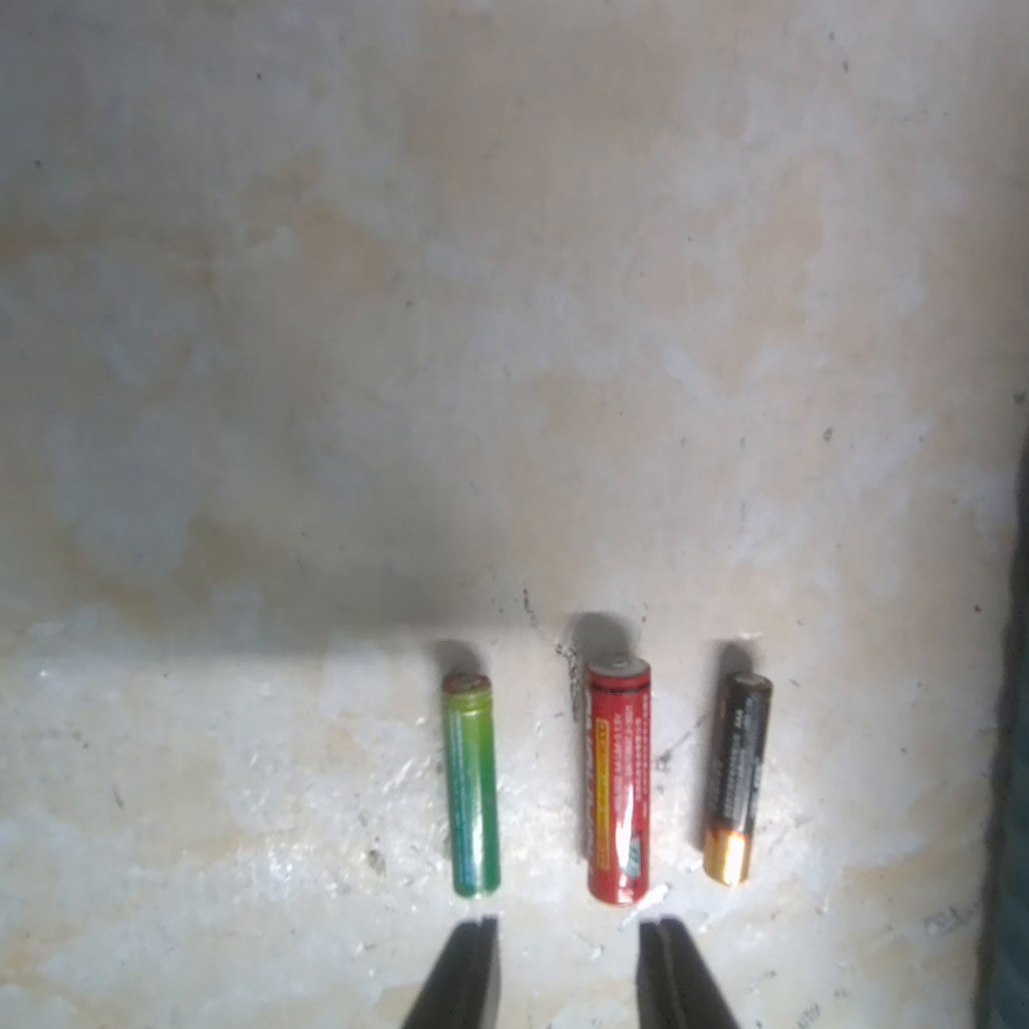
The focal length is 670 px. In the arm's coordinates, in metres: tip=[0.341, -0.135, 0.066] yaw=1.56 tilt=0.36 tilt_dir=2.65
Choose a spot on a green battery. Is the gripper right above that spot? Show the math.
Green battery: at (470, 790)
Spot straight below the gripper: (547, 782)
Offset right in the image ≈ -0.016 m
Offset up in the image ≈ 0.004 m
Image right, in the arm's axes = (cos(yaw), sin(yaw)) = (cos(1.56), sin(1.56)) = (0.011, 1.000)
Image up, in the arm's axes = (-sin(yaw), cos(yaw)) = (-1.000, 0.011)
Move = offset right × image right + offset up × image up = -0.016 × (0.011, 1.000) + 0.004 × (-1.000, 0.011) = (-0.004, -0.016) m
Target = tip + move = (0.341, -0.135) + (-0.004, -0.016) = (0.337, -0.151) m
Length of the move = √((-0.004)² + (-0.016)²) = 0.016 m
Lined up (within 0.02 m)? 0.016 < 0.02, so yes
